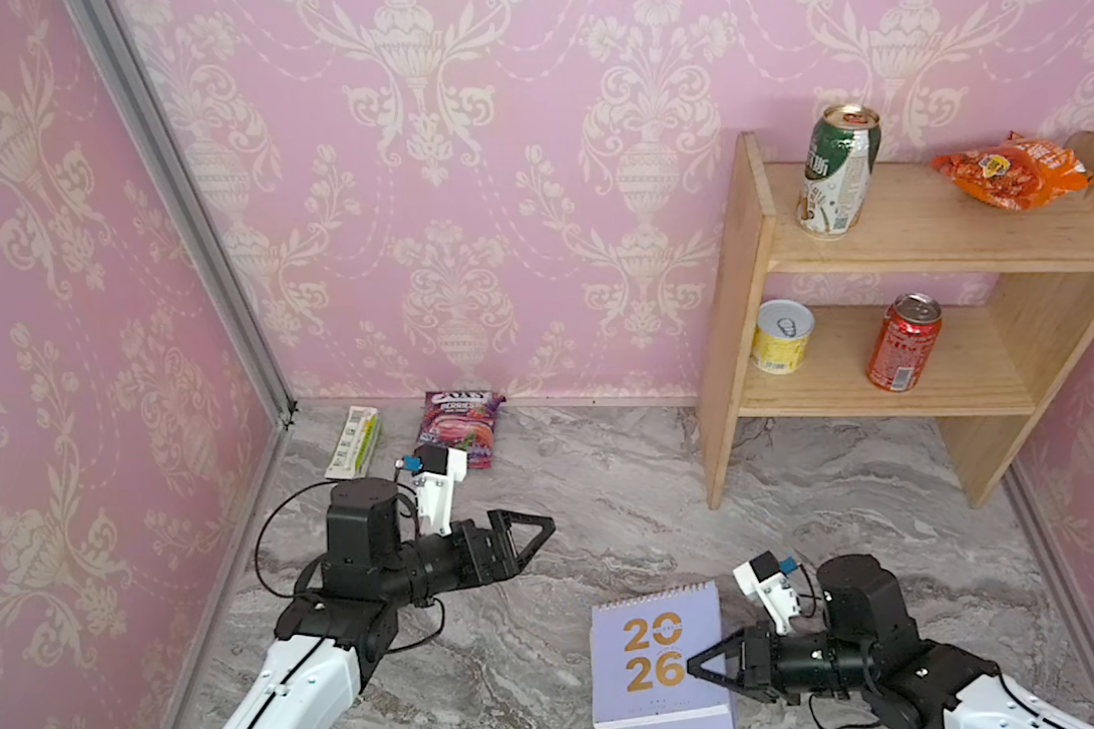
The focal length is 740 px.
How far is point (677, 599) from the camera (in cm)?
82.8
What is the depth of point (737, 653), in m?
0.772
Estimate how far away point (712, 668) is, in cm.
76.2
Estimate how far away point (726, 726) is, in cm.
73.6
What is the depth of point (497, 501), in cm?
111.4
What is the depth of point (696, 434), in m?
1.192
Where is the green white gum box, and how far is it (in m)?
(350, 457), 1.104 m
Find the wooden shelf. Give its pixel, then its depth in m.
(838, 384), 0.956 m
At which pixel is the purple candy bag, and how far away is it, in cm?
(473, 432), 114.7 cm
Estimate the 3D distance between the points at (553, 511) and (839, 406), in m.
0.426
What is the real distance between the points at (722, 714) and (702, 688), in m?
0.032
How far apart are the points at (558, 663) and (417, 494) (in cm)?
33.5
